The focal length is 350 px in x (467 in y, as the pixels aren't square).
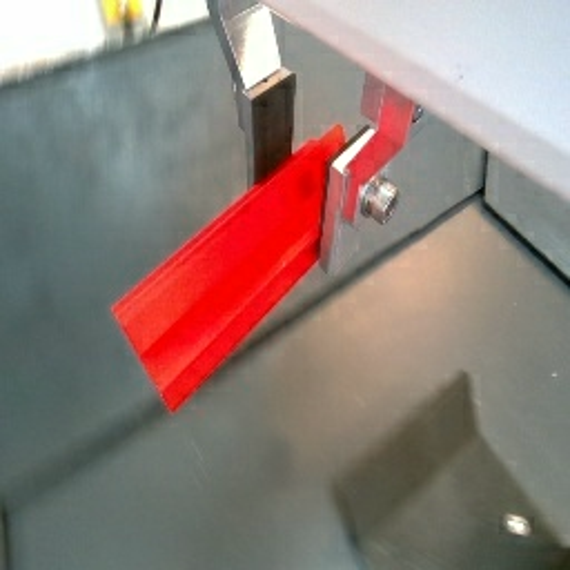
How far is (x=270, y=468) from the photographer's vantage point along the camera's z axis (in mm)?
260

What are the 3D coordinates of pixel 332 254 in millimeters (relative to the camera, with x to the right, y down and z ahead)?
(21, -9, 132)

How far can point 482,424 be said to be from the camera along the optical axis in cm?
27.6

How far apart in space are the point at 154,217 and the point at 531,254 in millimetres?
375

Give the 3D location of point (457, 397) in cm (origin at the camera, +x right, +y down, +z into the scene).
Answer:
(13.0, 6.0, 25.2)

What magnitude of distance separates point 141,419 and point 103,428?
2.7 centimetres

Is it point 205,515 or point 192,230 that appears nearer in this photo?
point 205,515

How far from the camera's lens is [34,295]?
245 mm

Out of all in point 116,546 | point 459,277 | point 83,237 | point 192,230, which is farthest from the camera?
point 459,277

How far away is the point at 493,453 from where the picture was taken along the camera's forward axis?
0.258m

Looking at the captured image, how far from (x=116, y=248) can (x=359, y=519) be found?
22.5cm

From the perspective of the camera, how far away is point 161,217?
27.6 cm

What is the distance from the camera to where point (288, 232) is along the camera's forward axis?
13.4 cm

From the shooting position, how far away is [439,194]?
384mm

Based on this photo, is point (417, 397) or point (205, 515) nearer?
point (205, 515)

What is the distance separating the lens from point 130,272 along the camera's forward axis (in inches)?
10.55

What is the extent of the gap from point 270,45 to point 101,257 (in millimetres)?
191

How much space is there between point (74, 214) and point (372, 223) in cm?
26.3

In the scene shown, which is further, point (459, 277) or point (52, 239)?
point (459, 277)

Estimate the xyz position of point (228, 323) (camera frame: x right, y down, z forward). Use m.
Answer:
(-0.017, 0.009, 0.121)

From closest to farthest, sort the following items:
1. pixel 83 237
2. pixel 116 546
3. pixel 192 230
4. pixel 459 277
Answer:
pixel 116 546
pixel 83 237
pixel 192 230
pixel 459 277

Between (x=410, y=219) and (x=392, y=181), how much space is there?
0.121 feet

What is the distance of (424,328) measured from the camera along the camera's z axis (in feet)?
1.051
